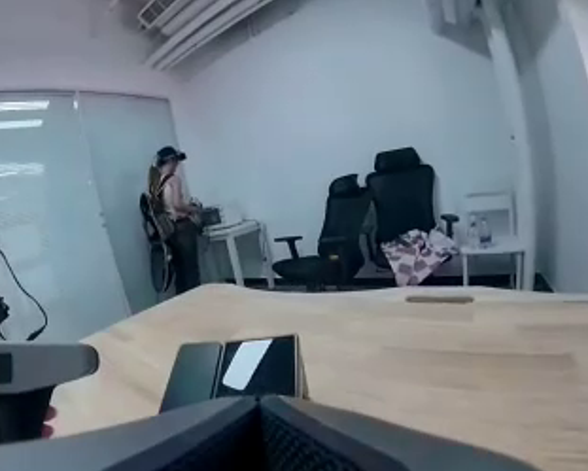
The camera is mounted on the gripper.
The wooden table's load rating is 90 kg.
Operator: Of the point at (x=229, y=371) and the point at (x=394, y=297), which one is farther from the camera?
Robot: the point at (x=394, y=297)
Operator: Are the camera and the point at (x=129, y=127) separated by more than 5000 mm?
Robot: no
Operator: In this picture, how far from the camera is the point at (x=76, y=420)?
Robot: ~272 mm
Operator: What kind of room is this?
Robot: An office-like room
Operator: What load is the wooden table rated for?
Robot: 90 kg
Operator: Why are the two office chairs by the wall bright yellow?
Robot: They aren't yellow; they're black.
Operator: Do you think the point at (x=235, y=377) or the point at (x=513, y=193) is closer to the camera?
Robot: the point at (x=235, y=377)
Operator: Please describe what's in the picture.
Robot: A wide-angle view across a light wooden table shows a person in a cap standing by a small white table, with two dark office chairs and a white stand holding bottles against a pale wall.
